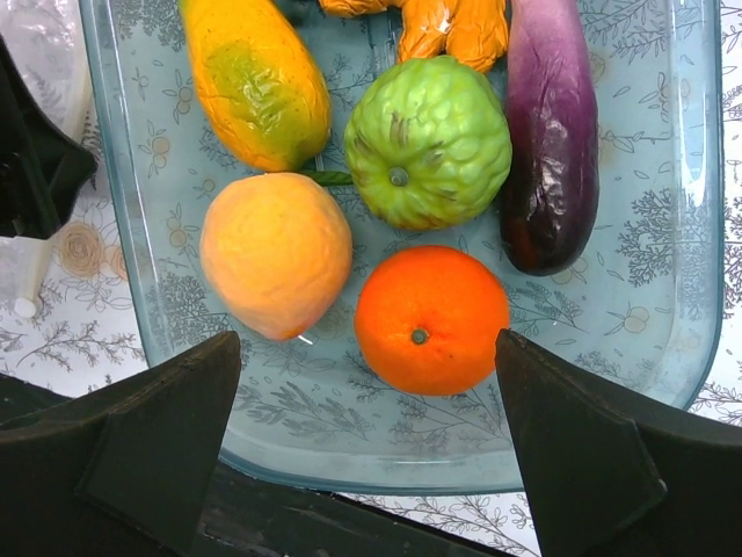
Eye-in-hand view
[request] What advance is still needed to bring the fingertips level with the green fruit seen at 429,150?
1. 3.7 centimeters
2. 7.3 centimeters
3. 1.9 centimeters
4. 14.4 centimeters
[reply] 2.
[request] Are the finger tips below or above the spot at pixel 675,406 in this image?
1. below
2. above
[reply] 2.
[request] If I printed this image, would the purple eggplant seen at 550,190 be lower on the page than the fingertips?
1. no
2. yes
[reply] 1.
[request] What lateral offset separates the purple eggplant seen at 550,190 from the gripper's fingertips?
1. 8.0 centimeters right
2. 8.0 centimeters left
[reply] 1.
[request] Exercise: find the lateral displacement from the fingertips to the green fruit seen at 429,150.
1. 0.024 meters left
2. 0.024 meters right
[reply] 2.
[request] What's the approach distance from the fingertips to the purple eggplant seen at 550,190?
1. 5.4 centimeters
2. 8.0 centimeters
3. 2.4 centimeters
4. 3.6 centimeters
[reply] 2.
